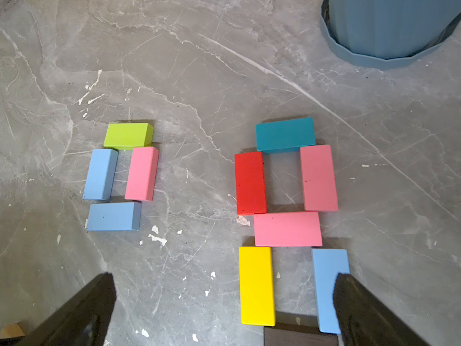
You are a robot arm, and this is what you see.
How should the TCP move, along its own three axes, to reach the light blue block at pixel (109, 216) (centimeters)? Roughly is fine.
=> The fingertips will meet the light blue block at pixel (109, 216) after a gripper-frame move of 13 cm to the left, 9 cm down and 15 cm forward.
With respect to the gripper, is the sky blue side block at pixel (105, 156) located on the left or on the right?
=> For the sky blue side block at pixel (105, 156), it's left.
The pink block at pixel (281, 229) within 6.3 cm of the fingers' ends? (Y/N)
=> N
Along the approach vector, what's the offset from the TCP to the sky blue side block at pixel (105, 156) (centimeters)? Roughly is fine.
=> 20 cm or so.
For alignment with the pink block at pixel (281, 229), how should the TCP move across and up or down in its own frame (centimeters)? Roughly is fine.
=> To line the gripper up with the pink block at pixel (281, 229) in its own frame, it should move 6 cm to the right and 7 cm down.
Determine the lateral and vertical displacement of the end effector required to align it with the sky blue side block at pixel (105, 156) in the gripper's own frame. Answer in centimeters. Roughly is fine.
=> To line the gripper up with the sky blue side block at pixel (105, 156) in its own frame, it should move 15 cm to the left and 5 cm down.
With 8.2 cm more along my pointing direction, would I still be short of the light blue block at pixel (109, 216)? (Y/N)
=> Y
